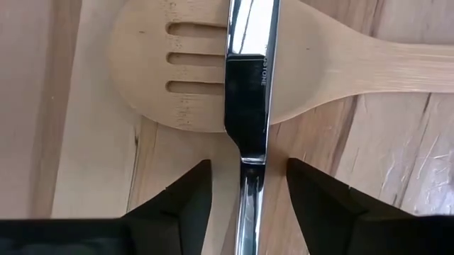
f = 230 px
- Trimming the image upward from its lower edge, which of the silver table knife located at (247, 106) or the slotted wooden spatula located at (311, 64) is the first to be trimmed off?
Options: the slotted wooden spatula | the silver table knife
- the silver table knife
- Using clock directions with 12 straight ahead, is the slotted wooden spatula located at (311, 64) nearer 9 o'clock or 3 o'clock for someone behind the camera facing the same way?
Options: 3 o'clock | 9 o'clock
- 3 o'clock
